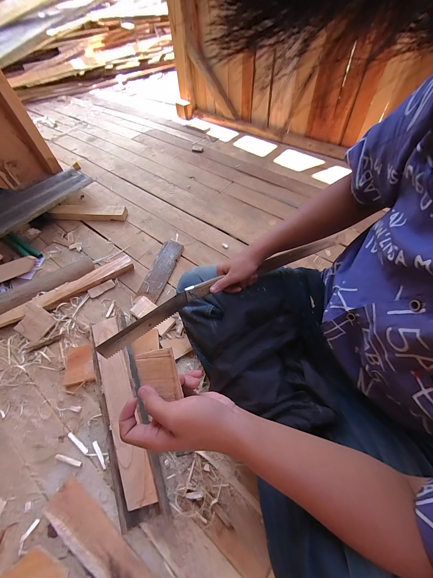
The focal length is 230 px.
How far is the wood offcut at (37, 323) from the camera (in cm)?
65.0
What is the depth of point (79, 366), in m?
0.575
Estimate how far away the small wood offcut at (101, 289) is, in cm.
72.2
